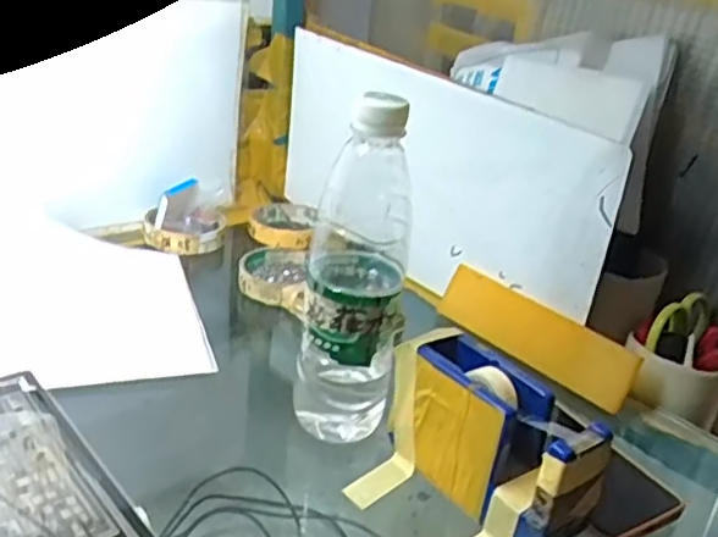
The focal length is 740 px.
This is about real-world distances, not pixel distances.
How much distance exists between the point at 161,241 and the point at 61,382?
0.820 ft

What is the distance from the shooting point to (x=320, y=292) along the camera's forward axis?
1.499 ft

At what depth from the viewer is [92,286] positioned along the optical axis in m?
0.643

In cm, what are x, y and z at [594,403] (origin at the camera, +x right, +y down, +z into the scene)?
(18.6, 10.7, 58.3)

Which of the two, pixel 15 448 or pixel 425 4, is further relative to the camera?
pixel 425 4

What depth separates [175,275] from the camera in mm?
704

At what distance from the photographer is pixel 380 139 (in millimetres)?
430

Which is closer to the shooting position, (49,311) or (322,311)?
(322,311)

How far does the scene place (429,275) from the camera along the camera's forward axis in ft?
2.434

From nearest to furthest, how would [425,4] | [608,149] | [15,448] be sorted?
1. [15,448]
2. [608,149]
3. [425,4]

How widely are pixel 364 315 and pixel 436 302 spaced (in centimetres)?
27.5

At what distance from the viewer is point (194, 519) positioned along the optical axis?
2.074 ft

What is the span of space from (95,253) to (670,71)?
1.794 ft

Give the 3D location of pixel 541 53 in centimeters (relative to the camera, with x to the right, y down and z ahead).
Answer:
(17.4, -20.5, 70.2)

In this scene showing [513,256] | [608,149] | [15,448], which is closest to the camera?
[15,448]

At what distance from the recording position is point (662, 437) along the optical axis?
0.577 m

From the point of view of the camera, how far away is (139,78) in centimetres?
81.7

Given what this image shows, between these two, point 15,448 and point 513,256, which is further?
point 513,256

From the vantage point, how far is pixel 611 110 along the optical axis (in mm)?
627

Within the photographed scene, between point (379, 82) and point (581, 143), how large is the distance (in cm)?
22.7

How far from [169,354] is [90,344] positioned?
0.197 feet

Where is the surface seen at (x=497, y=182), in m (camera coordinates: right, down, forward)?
(0.121, -0.075, 0.642)

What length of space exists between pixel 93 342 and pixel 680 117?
0.529 metres
